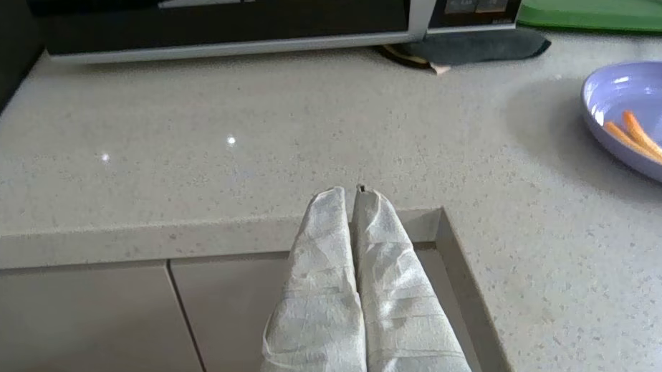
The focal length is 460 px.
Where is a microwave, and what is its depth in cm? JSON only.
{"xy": [117, 15], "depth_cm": 42.0}
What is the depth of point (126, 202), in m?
0.353
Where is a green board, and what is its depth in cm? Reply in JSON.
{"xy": [569, 4], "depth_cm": 54.6}
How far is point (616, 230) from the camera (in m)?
0.336
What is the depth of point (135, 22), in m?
0.426
